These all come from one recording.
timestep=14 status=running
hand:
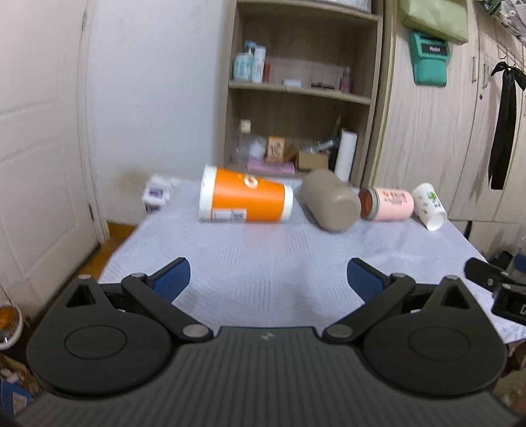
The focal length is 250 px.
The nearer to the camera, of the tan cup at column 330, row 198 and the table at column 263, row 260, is the table.
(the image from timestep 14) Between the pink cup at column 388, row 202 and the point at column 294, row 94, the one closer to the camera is the pink cup at column 388, row 202.
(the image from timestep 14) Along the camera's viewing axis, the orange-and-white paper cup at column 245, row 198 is 35.5 cm out.
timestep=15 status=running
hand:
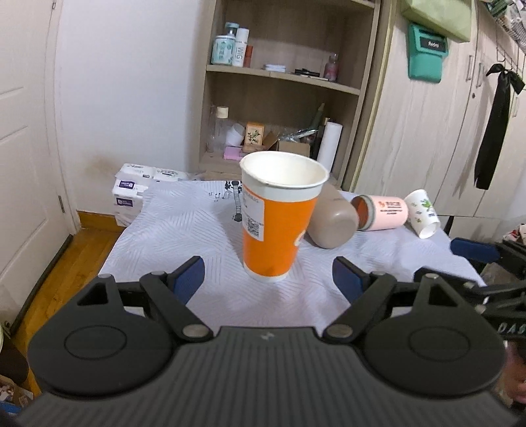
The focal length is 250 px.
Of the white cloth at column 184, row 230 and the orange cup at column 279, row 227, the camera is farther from the white cloth.
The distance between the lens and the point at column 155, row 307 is 7.3 cm.
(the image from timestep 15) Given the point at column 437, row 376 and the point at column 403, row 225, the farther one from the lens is the point at column 403, row 225.
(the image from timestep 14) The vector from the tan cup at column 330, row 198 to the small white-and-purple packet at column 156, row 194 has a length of 78.6 cm.
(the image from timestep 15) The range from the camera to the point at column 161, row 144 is 105.1 cm.
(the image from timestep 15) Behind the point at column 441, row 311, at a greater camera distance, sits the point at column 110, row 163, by 101.2 cm.
